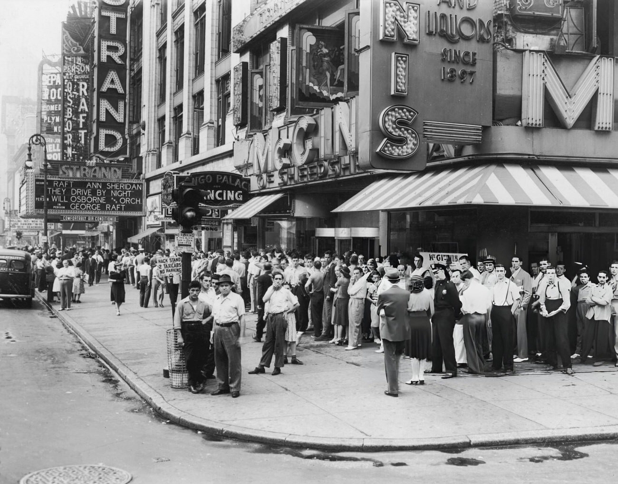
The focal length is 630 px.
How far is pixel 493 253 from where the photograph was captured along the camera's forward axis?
46.2 feet

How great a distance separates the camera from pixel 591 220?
14781mm

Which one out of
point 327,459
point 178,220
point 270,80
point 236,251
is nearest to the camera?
point 327,459

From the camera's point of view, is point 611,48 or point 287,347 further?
point 611,48

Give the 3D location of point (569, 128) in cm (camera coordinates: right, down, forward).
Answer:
(599, -261, 1451)

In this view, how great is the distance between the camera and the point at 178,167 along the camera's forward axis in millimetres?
37469

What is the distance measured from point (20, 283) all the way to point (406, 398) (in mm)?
18025

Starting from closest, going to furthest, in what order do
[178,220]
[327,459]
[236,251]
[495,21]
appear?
[327,459] → [178,220] → [495,21] → [236,251]

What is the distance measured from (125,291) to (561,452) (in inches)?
1008

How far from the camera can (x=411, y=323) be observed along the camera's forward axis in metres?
9.84

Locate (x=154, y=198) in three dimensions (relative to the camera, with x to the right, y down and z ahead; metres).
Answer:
(-10.18, -2.88, 41.47)

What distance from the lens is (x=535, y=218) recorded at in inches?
571

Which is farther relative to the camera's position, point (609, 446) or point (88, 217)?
point (88, 217)

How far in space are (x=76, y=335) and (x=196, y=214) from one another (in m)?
8.19

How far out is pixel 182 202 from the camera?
9.97m

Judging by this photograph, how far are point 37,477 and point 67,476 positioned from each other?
0.26 m

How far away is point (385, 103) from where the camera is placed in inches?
561

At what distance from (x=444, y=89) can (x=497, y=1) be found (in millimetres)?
2587

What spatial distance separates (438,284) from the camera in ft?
34.5

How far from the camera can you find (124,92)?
46.8m

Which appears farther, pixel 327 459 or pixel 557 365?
pixel 557 365

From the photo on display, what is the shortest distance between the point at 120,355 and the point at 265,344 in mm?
3626

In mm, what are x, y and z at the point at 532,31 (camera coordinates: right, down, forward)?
(5250, -4932, 14797)
